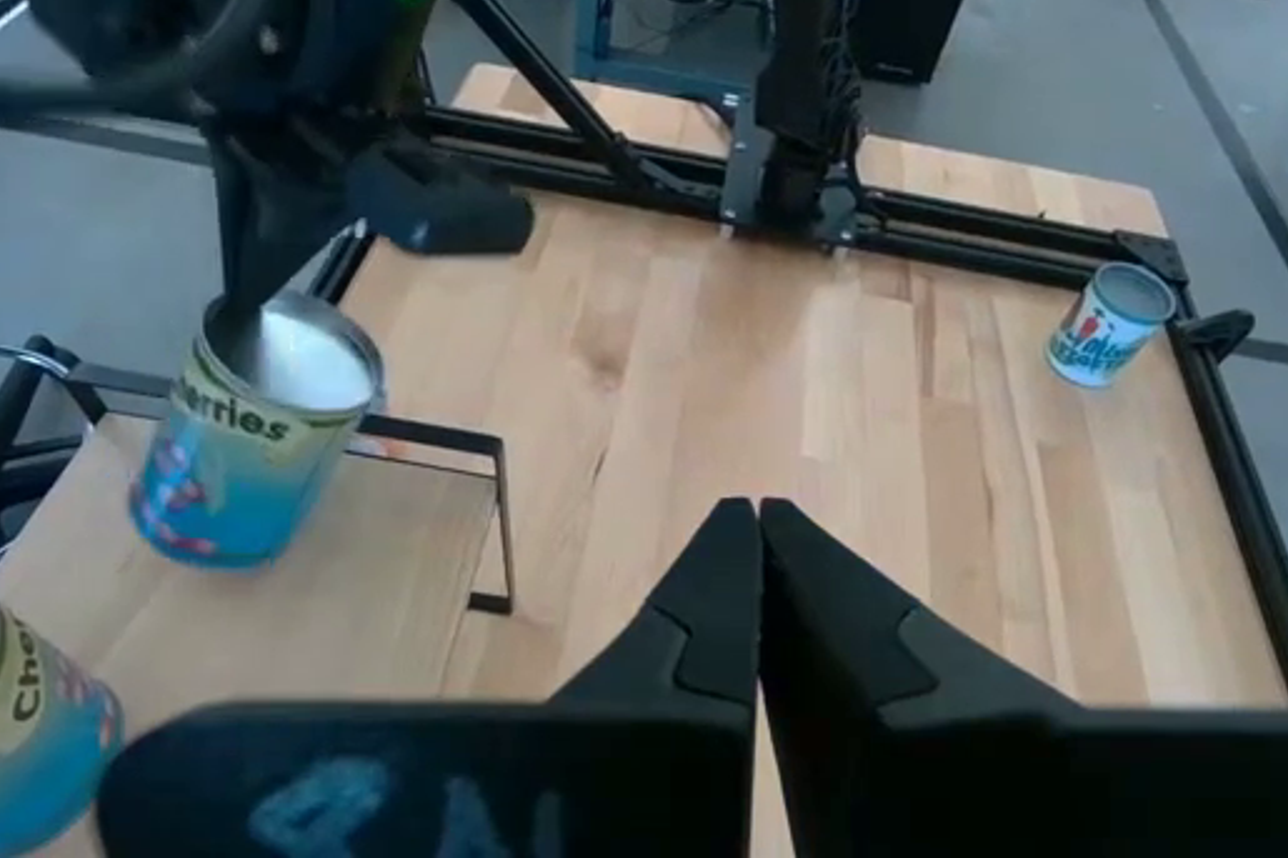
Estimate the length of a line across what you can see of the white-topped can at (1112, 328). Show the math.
Physical span ≈ 6.0 cm
Edge pixels: (1079, 297), (1136, 350)
Apparent span = √((1136 - 1079)² + (350 - 297)²) = 78 px
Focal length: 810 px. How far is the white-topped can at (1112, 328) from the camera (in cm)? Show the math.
Depth = focal length × physical span / apparent span = 810 × 6.0 / 78 = 62.3 cm
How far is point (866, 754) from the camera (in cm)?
6.1
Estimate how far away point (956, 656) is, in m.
0.07
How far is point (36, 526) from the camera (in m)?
0.35
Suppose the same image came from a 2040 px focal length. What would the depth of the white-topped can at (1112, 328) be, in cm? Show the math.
Depth = focal length × physical span / apparent span = 2040 × 6.0 / 78 = 156.9 cm
